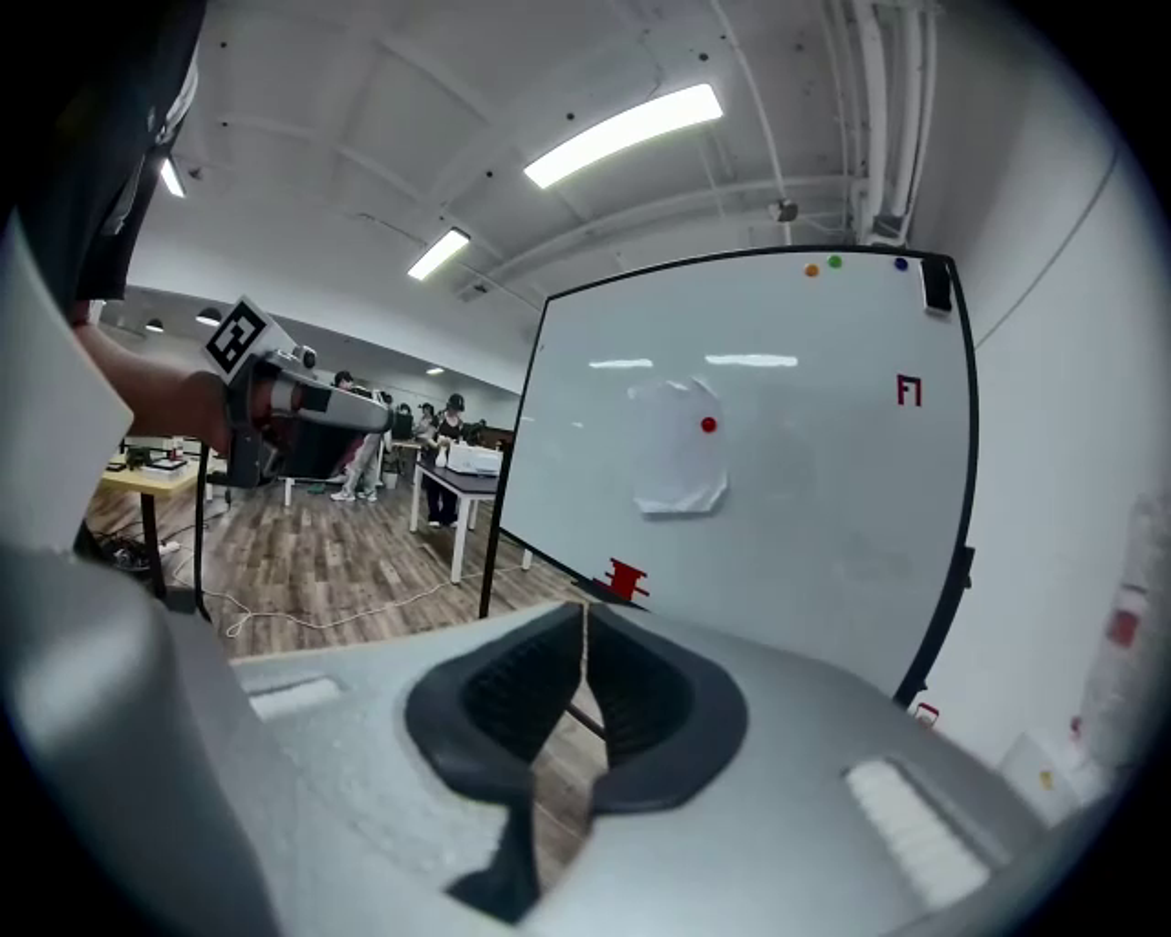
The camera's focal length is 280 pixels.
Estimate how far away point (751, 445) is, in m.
0.503
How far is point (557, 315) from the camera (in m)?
0.935
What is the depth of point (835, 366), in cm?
40.8
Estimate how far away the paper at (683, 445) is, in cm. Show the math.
Physical span: about 21.4 cm
Edges: (633, 448), (726, 443)
Span in pixels = sqrt((726 - 633)^2 + (448 - 443)^2) = 93 px
Depth = focal length * physical span / span in pixels = 280 * 21.4 / 93 = 64.4 cm
